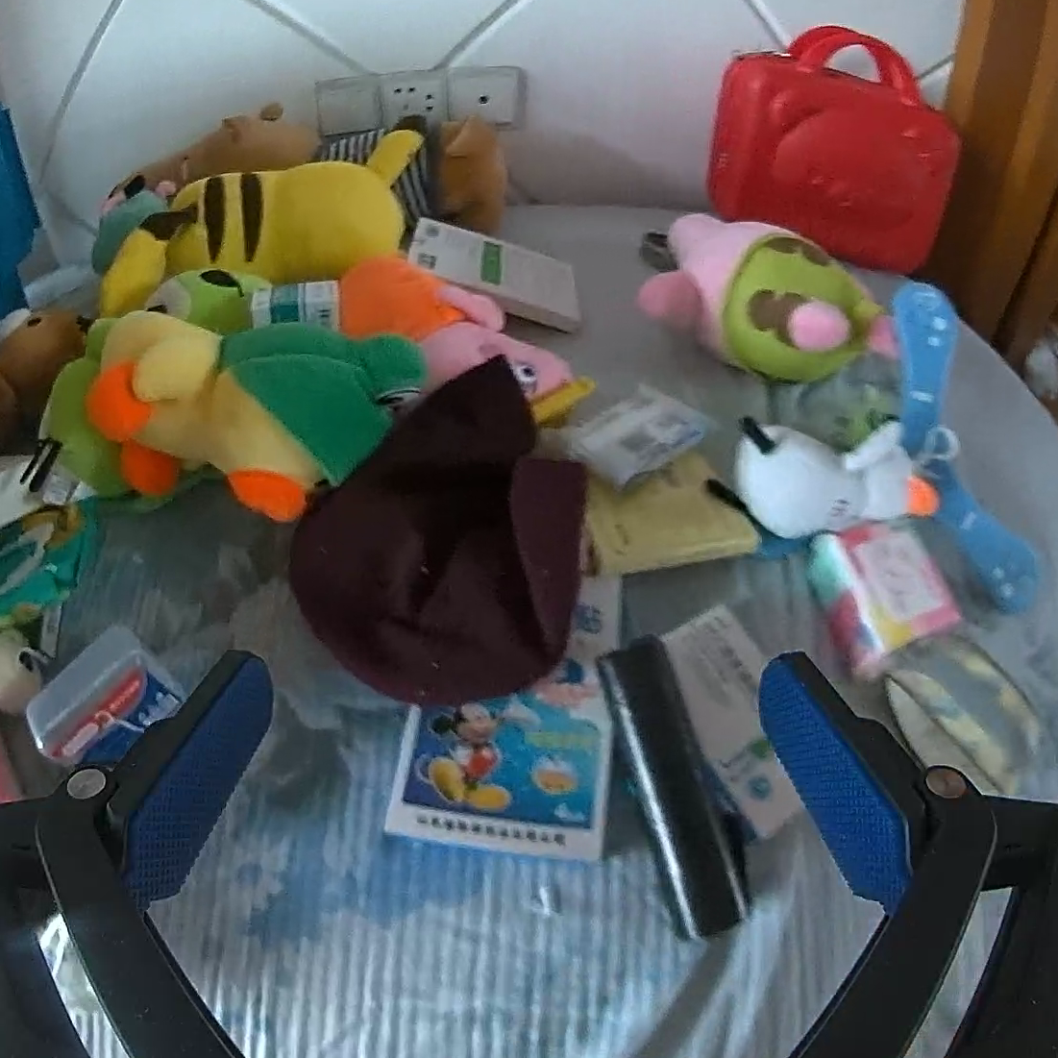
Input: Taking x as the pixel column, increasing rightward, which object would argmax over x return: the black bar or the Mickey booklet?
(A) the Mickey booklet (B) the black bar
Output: B
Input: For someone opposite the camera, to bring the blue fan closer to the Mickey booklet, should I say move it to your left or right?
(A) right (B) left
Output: A
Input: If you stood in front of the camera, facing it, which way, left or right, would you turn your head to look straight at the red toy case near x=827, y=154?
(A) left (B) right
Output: A
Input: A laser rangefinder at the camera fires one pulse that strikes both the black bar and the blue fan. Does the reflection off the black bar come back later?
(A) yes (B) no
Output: B
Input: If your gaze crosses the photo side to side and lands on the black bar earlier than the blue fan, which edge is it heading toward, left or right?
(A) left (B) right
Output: B
